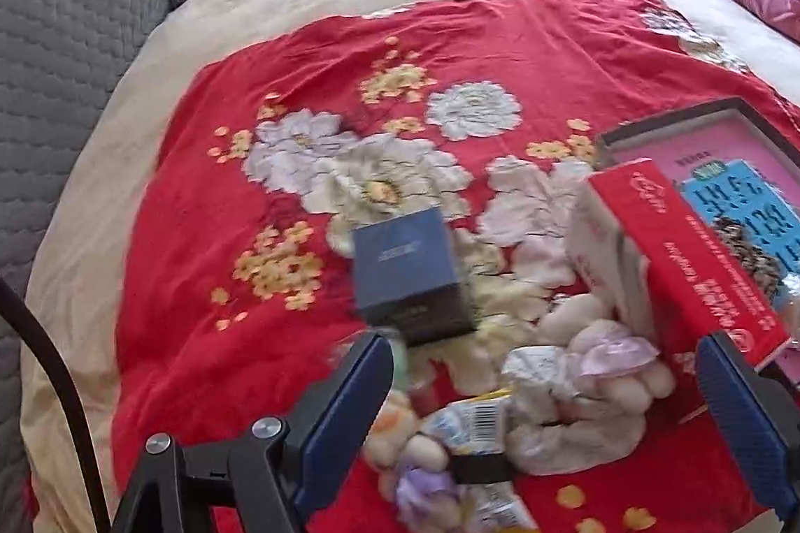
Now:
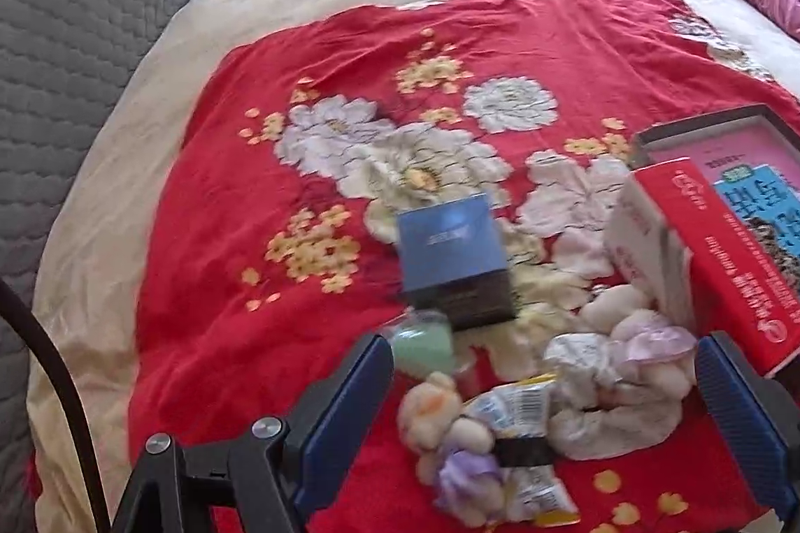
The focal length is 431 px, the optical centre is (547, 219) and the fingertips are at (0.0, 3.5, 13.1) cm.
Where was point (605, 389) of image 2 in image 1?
[564, 403]
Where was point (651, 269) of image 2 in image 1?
[610, 277]
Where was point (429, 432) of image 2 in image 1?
[385, 450]
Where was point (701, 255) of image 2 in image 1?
[659, 262]
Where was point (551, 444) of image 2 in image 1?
[510, 460]
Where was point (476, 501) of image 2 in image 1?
[432, 519]
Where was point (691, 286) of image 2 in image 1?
[649, 295]
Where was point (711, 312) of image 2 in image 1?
[670, 323]
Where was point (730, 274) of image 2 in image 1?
[691, 281]
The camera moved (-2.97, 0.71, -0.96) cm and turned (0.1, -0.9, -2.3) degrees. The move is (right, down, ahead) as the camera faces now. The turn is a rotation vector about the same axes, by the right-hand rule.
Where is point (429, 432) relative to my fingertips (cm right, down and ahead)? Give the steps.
Match in image 1: (385, 450)
Lens distortion: too large to triangulate
Depth by eye ≈ 23.5 cm
Right of the camera ≈ -7.2 cm
Down from the camera ≈ 13.1 cm
Offset = (right, down, depth) - fingertips = (-7.2, 13.1, 23.5) - (0.0, 3.5, 13.1) = (-7.2, 9.6, 10.4) cm
Would the fingertips close on that exact spot? no
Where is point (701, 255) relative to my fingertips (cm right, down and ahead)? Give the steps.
Match in image 1: (659, 262)
Lens distortion: too large to triangulate
Depth by eye ≈ 27.9 cm
Right of the camera ≈ 10.5 cm
Down from the camera ≈ 2.4 cm
Offset = (right, down, depth) - fingertips = (10.5, 2.4, 27.9) - (0.0, 3.5, 13.1) = (10.5, -1.1, 14.8) cm
Would the fingertips close on that exact spot? no
